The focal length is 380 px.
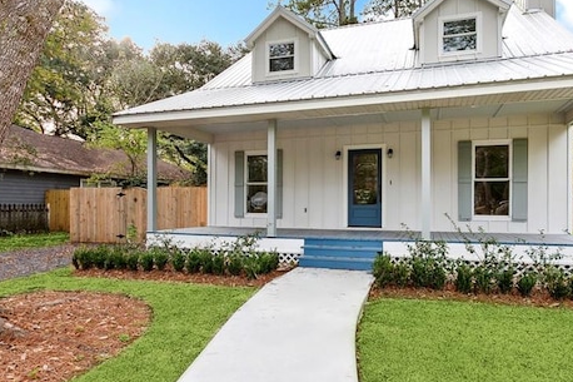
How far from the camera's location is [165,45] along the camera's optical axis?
21.9m

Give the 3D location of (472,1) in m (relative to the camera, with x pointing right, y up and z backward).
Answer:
(3.98, 4.02, -7.84)

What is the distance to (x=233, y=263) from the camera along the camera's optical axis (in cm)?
667

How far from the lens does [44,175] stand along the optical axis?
1628 centimetres

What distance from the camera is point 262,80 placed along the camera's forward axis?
960 cm

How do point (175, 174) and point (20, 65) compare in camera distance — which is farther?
point (175, 174)

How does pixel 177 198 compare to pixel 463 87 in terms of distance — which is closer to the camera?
pixel 463 87

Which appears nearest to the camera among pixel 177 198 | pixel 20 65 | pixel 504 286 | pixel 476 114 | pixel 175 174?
pixel 20 65

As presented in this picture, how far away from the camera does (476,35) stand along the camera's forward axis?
25.5ft

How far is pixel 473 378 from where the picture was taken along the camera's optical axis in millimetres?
2785

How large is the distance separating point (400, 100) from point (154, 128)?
5.33 metres

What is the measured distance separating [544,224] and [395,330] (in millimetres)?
5486

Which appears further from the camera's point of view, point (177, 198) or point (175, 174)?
point (175, 174)

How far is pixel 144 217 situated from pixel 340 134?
6.64 metres

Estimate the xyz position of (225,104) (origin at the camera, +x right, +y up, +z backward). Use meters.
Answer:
(-1.13, 1.65, -7.52)

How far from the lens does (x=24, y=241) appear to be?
1293cm

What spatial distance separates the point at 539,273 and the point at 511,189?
109 inches

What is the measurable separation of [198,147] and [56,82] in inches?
318

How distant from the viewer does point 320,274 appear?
20.7 ft

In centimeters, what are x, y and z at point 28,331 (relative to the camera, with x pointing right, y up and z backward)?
(-262, -145, -412)

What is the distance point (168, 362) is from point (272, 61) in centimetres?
793

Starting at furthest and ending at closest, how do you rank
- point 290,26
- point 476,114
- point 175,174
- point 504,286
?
point 175,174 > point 290,26 > point 476,114 > point 504,286

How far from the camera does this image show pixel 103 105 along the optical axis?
2231cm
